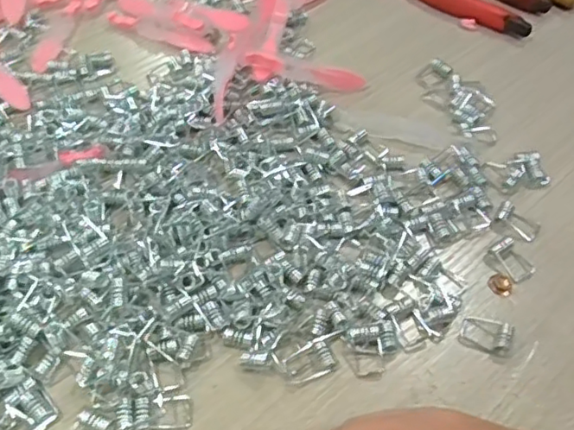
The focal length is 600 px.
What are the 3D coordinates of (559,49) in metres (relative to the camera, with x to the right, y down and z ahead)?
(0.180, -0.110, 0.394)

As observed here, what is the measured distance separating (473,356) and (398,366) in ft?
0.11

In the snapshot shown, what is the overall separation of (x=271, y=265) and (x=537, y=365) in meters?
0.13

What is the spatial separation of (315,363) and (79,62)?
0.24 metres

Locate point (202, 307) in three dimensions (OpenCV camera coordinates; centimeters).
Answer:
(-3.9, 4.3, 27.4)

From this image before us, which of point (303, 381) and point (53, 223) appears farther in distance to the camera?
point (53, 223)

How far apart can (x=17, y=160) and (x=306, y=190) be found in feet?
0.51

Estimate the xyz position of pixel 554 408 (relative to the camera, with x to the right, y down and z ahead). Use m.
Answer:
(0.115, 0.084, 0.257)

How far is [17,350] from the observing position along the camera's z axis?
0.854 ft

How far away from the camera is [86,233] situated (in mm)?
292

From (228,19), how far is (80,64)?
97 mm

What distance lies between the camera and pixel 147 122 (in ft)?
1.12

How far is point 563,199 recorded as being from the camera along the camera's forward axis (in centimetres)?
32.0

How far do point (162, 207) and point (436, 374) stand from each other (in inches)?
6.08

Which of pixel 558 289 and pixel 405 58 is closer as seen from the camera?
pixel 558 289

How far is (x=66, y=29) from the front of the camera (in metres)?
0.40

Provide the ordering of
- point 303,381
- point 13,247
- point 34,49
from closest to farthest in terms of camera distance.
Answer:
point 303,381 → point 13,247 → point 34,49

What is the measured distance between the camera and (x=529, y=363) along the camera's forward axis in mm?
268

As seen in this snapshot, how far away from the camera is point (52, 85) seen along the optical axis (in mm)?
361

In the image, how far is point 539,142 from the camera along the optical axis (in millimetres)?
340

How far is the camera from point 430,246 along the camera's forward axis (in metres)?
0.30

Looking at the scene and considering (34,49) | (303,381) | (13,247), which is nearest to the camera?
(303,381)
